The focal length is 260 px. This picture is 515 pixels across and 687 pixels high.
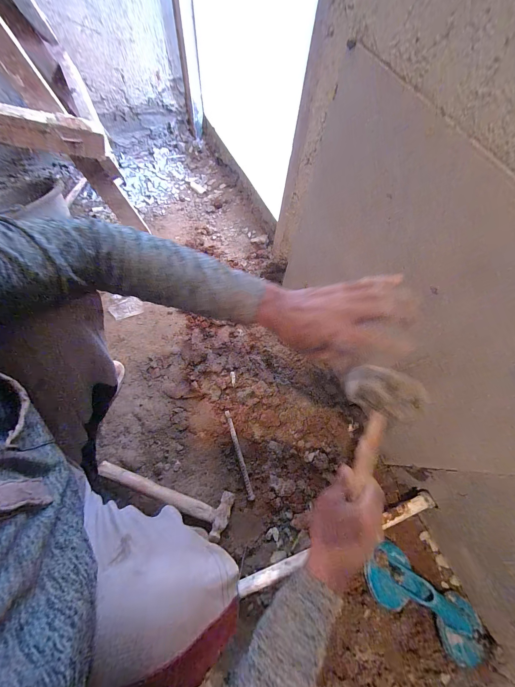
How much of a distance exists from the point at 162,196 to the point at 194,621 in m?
1.195

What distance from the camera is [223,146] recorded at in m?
1.087

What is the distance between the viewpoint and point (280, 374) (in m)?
0.715

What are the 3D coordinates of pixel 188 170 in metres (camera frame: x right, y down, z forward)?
(-0.293, -0.735, 1.105)

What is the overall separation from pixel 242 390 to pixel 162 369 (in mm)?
233

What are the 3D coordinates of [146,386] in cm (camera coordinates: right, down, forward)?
(-30.3, 11.7, 70.9)

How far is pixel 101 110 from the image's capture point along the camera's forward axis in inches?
37.91

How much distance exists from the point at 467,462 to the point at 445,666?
1.651 feet

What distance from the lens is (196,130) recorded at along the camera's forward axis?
1.116 meters

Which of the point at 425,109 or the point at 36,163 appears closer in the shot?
the point at 425,109

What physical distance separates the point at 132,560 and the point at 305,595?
0.196 metres

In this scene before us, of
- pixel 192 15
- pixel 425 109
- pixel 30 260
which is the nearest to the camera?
pixel 30 260

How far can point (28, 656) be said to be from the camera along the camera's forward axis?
6.65 inches

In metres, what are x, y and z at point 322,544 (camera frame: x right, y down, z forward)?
(0.081, 0.252, 0.326)

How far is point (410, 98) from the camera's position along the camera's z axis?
317 mm

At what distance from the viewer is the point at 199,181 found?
1.070 m

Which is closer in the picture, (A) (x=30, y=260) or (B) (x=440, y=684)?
(A) (x=30, y=260)

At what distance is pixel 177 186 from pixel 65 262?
3.172 ft

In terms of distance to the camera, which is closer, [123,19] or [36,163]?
[123,19]

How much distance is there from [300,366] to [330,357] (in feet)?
0.333

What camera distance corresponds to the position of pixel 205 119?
1.104 m

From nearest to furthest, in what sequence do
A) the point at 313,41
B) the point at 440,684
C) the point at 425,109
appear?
the point at 425,109 < the point at 313,41 < the point at 440,684

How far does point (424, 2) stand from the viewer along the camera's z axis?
0.896ft
